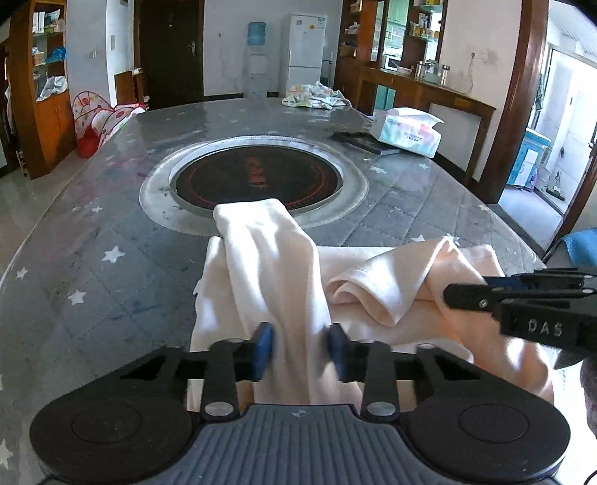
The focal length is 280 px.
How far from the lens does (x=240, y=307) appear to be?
16.9 centimetres

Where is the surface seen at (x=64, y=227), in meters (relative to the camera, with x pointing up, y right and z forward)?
(0.045, -0.303, 0.257)

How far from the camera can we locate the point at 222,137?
1.568 ft

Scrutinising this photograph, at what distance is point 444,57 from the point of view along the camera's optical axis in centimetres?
165.7

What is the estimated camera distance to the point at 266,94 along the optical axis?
3523 mm

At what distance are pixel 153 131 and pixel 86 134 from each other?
112.16 inches

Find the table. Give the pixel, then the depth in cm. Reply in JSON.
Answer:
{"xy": [93, 284], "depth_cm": 20.0}

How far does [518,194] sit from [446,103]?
158.1cm

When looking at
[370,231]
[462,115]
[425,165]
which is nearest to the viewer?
[370,231]

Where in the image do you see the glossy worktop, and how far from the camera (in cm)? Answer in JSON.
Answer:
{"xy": [410, 194], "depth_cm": 35.6}

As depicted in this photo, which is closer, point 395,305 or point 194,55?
point 395,305

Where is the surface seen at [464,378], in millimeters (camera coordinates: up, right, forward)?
(-36, 50, 69)

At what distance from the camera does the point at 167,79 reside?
10.187 ft

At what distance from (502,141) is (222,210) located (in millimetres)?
2130

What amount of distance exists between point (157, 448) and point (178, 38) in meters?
4.55

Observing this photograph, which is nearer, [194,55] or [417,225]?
[417,225]

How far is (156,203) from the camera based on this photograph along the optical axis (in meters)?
0.30

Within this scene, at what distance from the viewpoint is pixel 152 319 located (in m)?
0.18

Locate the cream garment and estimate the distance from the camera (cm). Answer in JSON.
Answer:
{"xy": [276, 269], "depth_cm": 19.5}

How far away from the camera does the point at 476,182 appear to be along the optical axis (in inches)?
71.16
